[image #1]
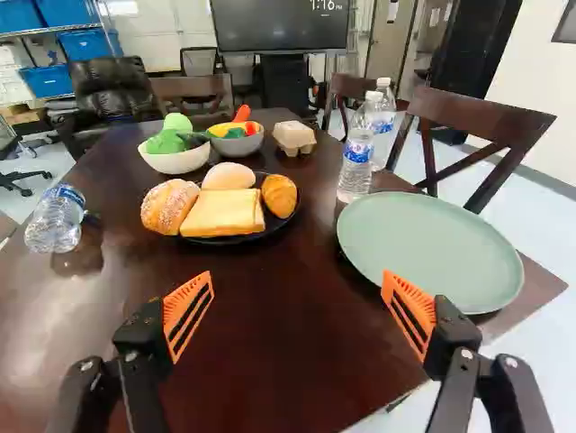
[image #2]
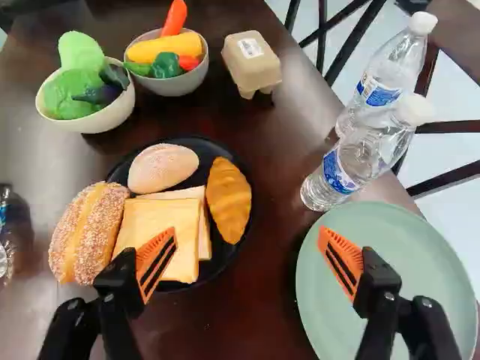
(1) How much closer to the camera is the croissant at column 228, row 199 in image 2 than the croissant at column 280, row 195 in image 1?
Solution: 13.3cm
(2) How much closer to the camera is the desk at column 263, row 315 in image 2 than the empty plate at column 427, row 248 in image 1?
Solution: 8.4cm
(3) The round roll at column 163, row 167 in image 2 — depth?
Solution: 26.5cm
